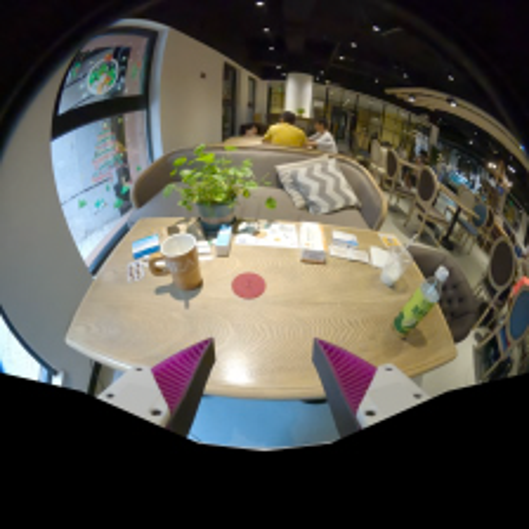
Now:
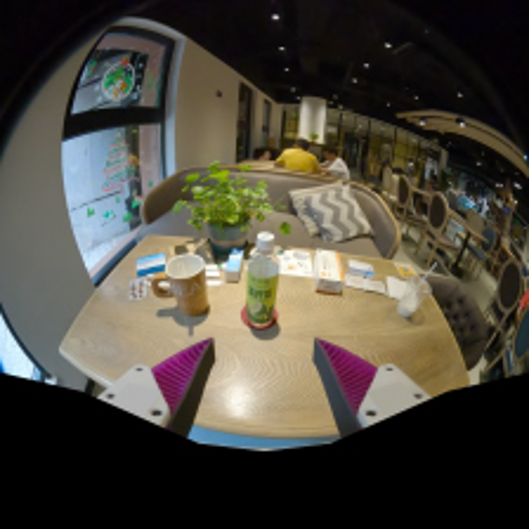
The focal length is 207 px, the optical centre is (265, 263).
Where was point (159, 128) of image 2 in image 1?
[144, 114]
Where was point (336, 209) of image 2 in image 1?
[322, 182]
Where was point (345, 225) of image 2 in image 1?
[331, 197]
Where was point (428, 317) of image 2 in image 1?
[412, 286]
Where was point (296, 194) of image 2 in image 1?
[282, 168]
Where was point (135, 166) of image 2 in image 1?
[123, 153]
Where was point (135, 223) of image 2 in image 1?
[125, 208]
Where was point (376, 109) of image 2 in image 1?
[364, 85]
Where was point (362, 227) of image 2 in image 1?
[348, 199]
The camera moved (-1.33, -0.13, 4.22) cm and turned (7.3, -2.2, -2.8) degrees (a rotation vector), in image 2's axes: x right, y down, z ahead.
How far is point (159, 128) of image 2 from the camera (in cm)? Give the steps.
In image 1: (144, 114)
Lens distortion: too large to triangulate
Estimated depth ≈ 138.4 cm
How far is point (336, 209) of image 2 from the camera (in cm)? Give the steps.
In image 1: (322, 182)
Lens distortion: too large to triangulate
Estimated depth ≈ 132.4 cm
